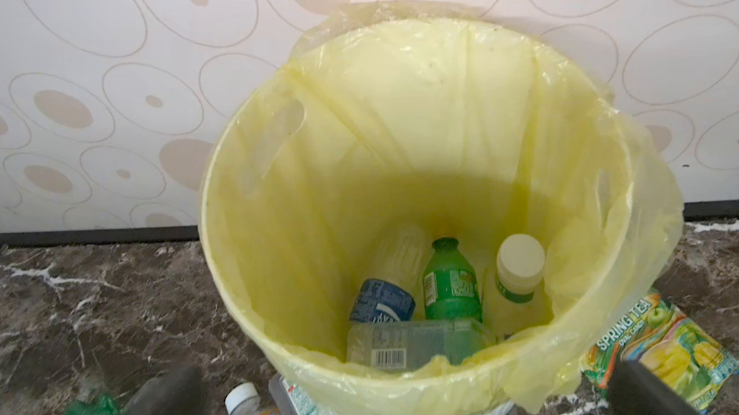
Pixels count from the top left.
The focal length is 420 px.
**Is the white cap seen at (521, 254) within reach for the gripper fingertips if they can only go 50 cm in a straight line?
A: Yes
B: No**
A

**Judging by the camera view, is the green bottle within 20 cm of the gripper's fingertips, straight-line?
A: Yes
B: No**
B

